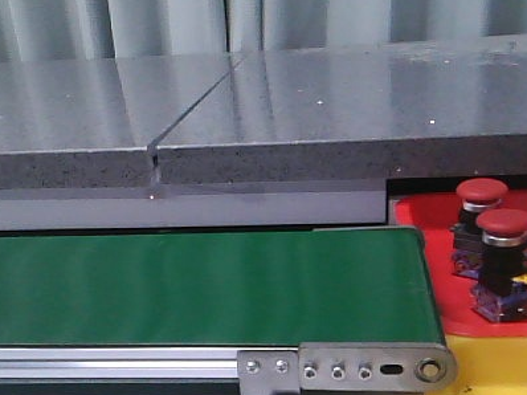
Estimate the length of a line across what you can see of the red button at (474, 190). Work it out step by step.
Physical size ~ 3.8 cm
Opposite edges: (456, 190), (507, 190)
Size in pixels = 507 - 456 = 51 px
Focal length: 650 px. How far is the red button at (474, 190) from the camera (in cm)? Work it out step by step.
Depth = focal length * physical size / size in pixels = 650 * 3.8 / 51 = 48.4 cm
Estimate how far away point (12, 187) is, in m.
0.658
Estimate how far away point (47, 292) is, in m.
0.420
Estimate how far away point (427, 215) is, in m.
0.623
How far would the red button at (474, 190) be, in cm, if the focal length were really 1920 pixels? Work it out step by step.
Depth = focal length * physical size / size in pixels = 1920 * 3.8 / 51 = 143.1 cm
